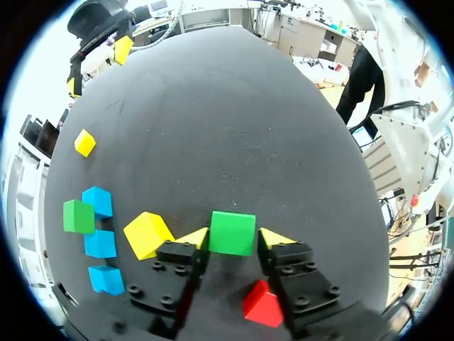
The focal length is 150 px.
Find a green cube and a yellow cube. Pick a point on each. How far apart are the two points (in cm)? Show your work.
Green cube: at (232, 231), depth: about 9.8 cm
Yellow cube: at (147, 235), depth: about 9.5 cm
Gap across the image: about 6.7 cm
Depth gap = 9.8 - 9.5 = 0.3 cm
Total distance = sqrt(gap across the image^2 + depth gap^2) = sqrt(6.7^2 + 0.3^2) = 6.7 cm
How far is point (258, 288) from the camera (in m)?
0.096
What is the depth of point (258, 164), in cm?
14.9
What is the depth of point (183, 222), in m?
0.128
